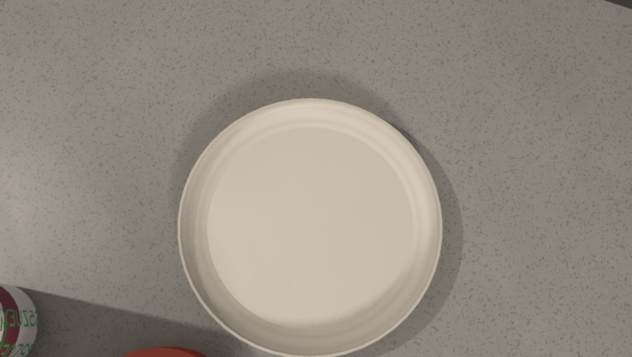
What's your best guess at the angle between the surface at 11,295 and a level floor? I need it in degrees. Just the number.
90
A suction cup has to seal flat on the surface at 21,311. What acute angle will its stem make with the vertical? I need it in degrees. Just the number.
90
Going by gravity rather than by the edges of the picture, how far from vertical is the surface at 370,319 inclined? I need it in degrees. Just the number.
64
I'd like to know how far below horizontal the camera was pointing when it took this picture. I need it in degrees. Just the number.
74
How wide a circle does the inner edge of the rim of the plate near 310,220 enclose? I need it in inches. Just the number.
6
